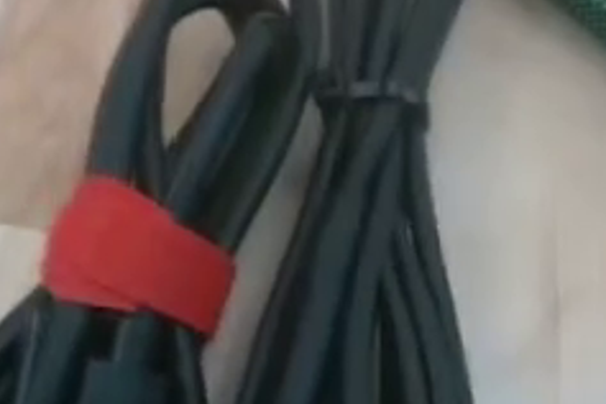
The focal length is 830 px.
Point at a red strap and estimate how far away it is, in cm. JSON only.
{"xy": [139, 254], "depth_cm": 12.3}
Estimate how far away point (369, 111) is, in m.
0.142
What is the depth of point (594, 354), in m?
0.150
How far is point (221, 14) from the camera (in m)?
0.165
